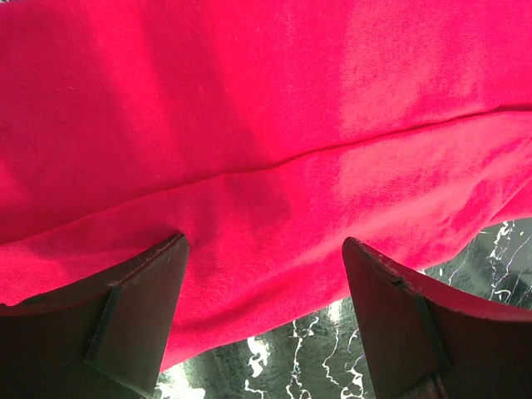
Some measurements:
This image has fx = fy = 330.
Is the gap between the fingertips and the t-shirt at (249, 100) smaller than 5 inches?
yes
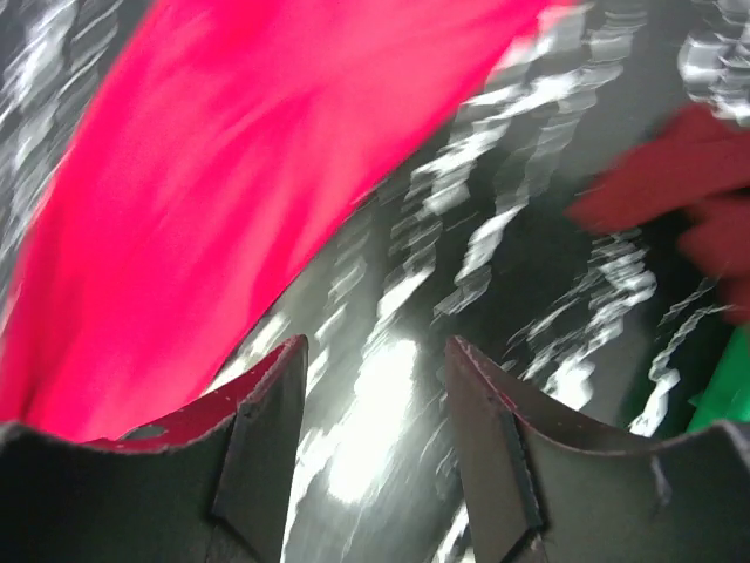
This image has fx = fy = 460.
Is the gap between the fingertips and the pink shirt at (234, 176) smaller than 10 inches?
yes
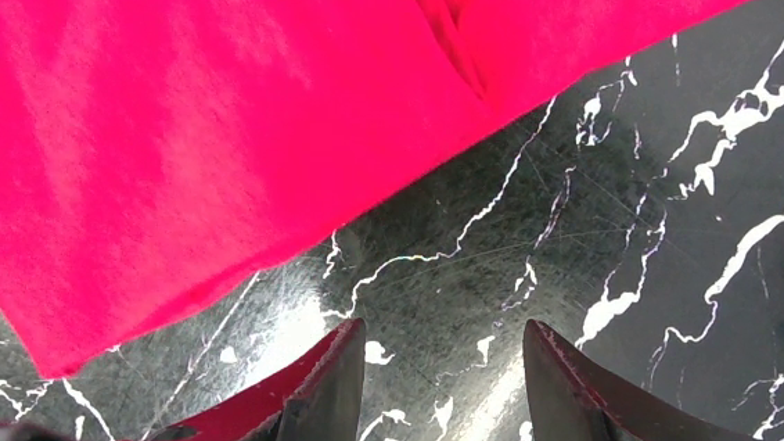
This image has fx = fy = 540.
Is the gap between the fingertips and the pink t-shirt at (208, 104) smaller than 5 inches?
yes
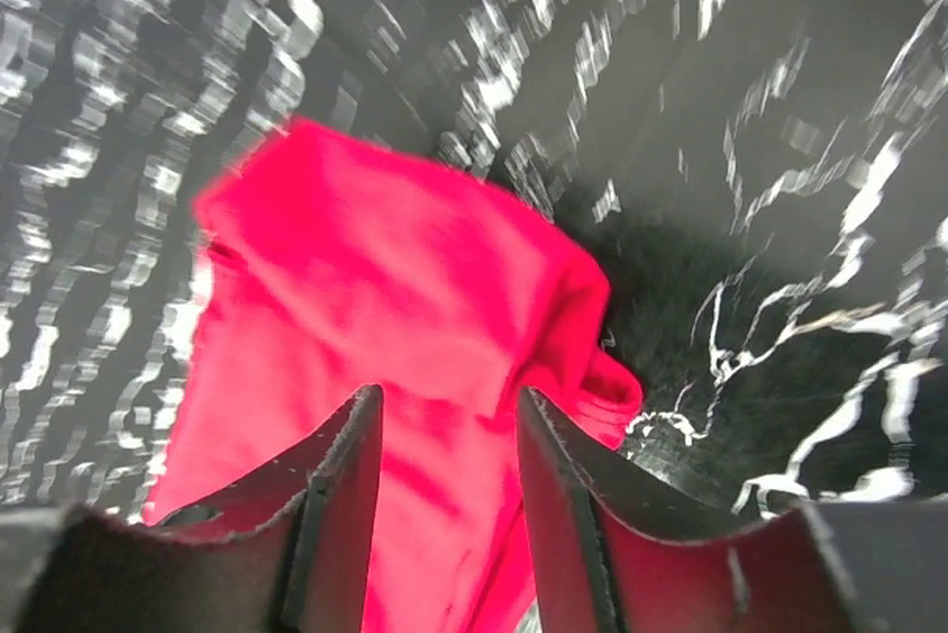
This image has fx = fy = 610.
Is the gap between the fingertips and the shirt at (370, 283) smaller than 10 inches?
yes
